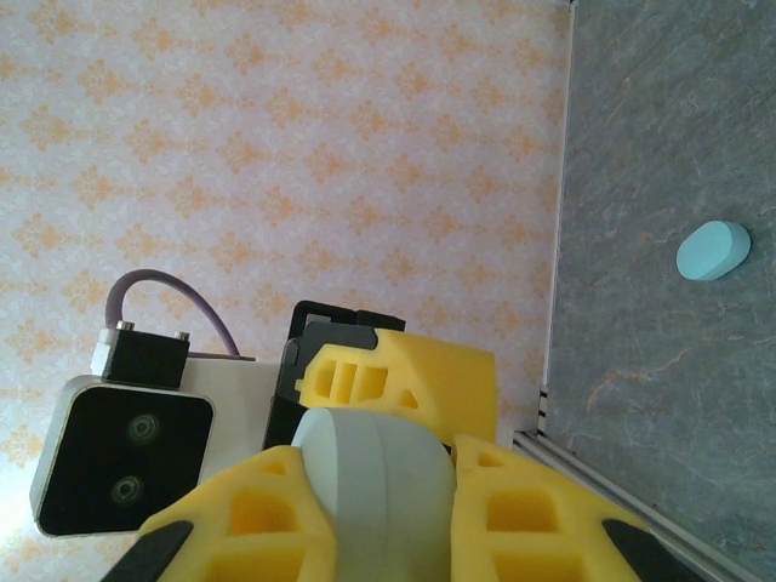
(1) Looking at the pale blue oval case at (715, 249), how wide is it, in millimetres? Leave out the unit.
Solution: 43
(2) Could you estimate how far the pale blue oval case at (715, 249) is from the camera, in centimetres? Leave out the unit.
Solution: 39.5
